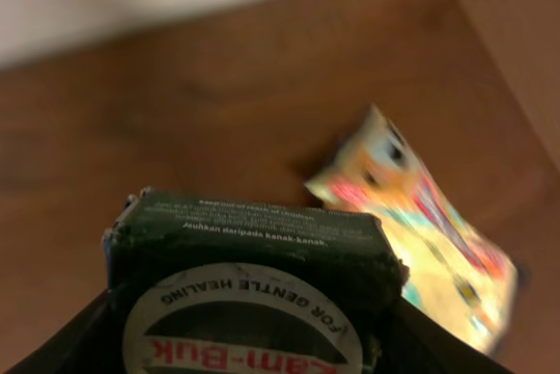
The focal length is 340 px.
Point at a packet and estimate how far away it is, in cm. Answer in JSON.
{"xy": [375, 182], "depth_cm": 28.0}
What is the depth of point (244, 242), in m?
0.068
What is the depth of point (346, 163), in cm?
29.2
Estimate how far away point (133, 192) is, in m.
0.280
